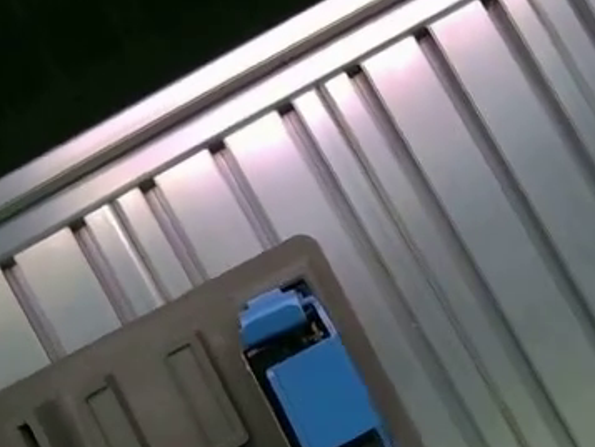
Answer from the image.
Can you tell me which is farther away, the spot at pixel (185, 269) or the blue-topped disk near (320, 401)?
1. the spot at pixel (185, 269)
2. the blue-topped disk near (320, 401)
1
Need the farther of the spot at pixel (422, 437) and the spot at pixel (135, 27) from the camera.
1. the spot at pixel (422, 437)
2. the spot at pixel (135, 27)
2
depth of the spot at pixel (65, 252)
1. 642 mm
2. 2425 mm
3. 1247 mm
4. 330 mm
4
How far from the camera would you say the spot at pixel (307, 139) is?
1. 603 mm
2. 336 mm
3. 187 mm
2
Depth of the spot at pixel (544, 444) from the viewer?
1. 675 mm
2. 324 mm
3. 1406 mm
2
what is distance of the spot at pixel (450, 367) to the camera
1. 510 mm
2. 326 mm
2
